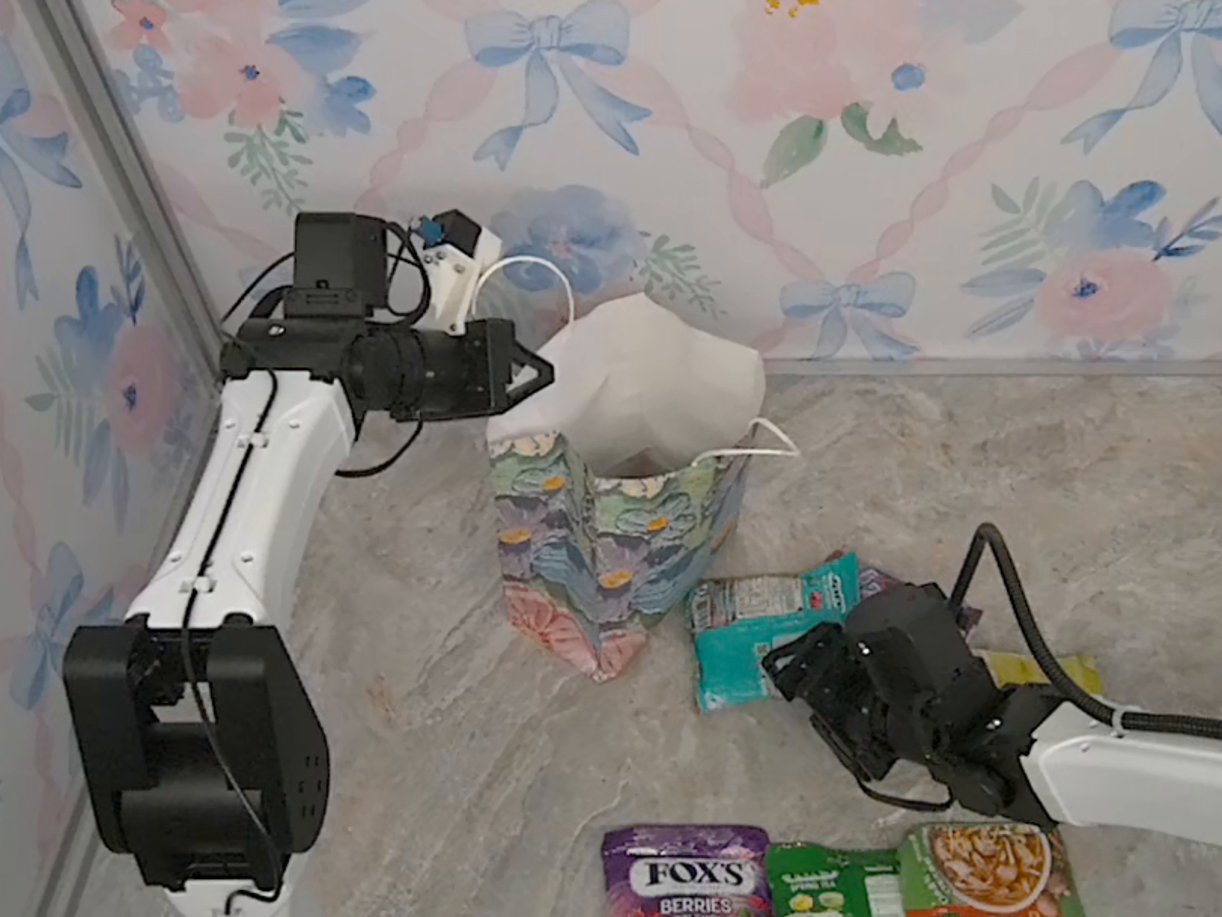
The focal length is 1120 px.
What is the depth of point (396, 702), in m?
0.979
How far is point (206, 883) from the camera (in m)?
0.545
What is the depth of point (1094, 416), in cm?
119.1
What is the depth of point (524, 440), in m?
0.825
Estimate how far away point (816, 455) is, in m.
1.164
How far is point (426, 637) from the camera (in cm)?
101.7
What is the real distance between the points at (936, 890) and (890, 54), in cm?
70.3
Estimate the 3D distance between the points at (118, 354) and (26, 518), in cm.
20.9
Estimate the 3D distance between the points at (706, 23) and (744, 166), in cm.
14.8
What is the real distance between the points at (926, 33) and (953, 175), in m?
0.151
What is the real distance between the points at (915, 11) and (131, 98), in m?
0.703
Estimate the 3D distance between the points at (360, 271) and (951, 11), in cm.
56.4
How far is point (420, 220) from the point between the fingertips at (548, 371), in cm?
15.5
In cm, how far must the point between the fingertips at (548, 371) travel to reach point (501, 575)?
18.6
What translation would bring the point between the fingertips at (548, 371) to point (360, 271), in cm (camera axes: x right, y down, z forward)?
-9.9, -4.7, -16.4
